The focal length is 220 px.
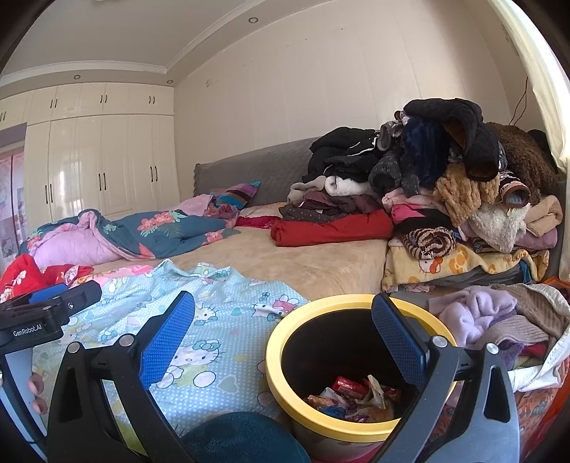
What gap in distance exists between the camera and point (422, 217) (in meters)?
0.729

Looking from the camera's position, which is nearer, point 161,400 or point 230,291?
point 161,400

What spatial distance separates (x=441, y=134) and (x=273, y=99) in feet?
5.537

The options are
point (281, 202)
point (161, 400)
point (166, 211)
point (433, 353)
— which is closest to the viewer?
point (433, 353)

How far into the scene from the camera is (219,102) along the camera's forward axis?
2.212 metres

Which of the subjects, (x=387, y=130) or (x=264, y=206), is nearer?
(x=387, y=130)

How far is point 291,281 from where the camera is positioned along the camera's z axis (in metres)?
0.567

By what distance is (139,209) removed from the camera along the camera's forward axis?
99.49 inches

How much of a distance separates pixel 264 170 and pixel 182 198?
5.936ft

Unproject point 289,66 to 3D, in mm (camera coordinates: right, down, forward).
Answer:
(61, -1597, 1641)

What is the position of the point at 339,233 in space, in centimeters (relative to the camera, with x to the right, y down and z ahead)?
(22.6, -0.4, 86.7)

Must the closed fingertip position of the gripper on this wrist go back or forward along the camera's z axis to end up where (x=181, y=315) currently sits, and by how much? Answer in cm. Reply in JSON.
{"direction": "back", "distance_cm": 3.1}

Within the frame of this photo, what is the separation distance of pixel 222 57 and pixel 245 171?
1689 mm

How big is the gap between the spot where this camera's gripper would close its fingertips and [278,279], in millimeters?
476

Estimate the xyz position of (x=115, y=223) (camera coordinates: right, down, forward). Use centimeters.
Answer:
(-102.2, -6.6, 104.7)

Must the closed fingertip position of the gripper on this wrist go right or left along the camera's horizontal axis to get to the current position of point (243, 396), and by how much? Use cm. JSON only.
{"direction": "left", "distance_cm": 5.6}

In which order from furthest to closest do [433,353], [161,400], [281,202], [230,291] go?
[281,202]
[230,291]
[161,400]
[433,353]

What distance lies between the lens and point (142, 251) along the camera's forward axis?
90.7 cm

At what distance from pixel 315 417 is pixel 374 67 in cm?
200.0

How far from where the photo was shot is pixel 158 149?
2662mm

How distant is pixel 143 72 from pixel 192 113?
1062mm

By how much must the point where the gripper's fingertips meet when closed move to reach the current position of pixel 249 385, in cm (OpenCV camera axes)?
(-5.0, 18.2, 12.8)

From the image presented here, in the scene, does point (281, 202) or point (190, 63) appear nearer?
point (281, 202)

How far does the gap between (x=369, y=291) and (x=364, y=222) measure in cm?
29.4

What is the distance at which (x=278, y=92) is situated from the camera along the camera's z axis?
1784 mm

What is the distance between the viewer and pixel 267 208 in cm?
164.4

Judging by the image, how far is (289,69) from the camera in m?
1.651
